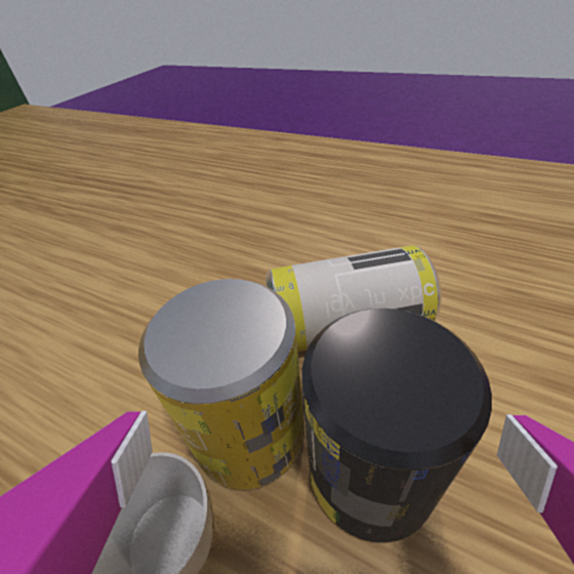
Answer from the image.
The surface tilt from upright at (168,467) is 8°.
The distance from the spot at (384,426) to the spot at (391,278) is 14.2 cm.
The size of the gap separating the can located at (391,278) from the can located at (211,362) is 1.6 cm.
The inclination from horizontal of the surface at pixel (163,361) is 0°.
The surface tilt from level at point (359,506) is 90°.
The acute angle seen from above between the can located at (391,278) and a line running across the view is 9°.
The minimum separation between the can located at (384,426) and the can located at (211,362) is 0.7 cm.
